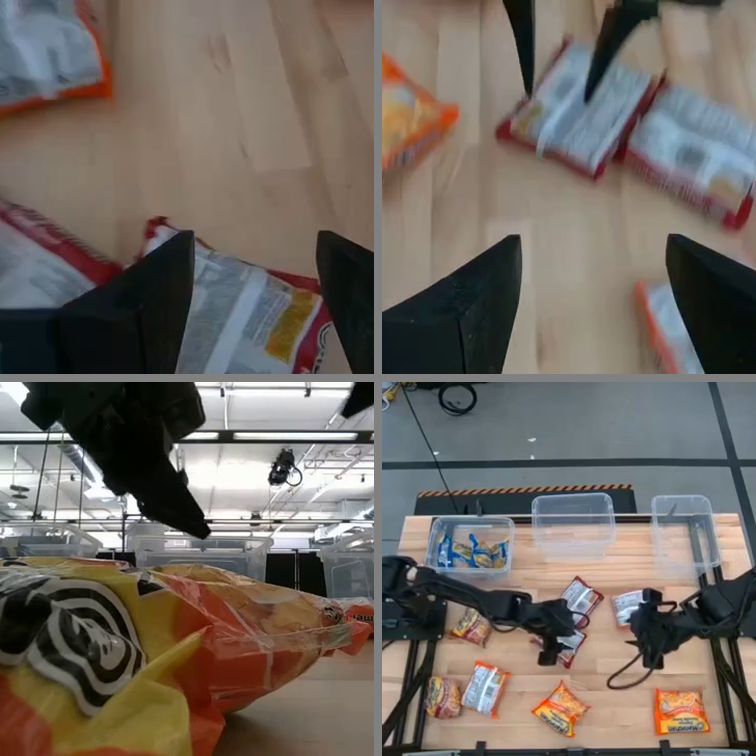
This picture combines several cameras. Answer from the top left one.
pointing at the red packet at (249, 313): required horizontal and vertical move
Left: 1 millimeter, down: 54 millimeters.
How far does the orange-edged packet at (11, 52) lie from the point of view of this shot?
203 millimeters.
so is the orange-edged packet at (11, 52) left of the tool tip or what
Yes.
